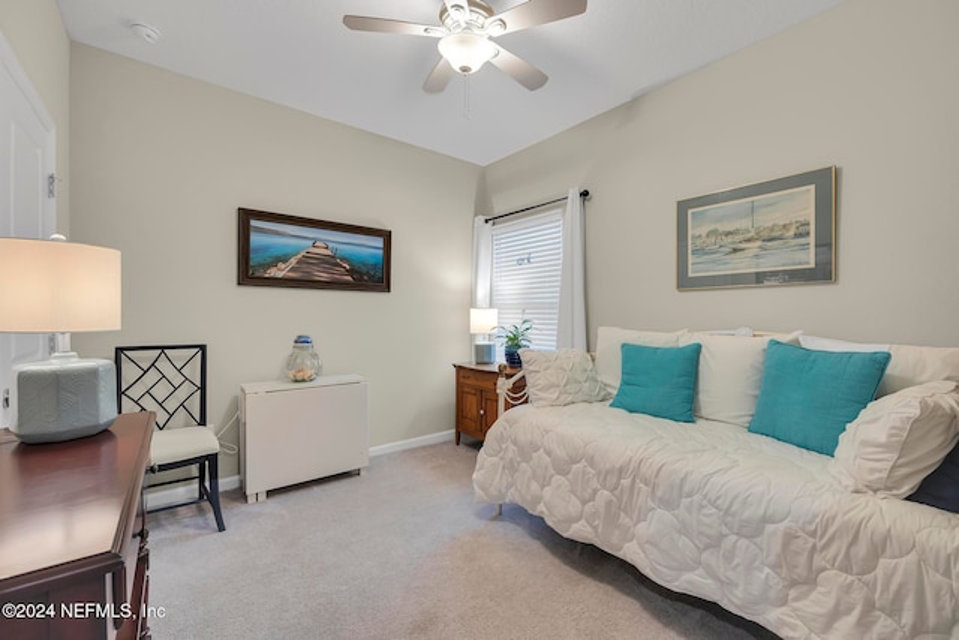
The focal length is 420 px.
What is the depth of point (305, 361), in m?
3.033
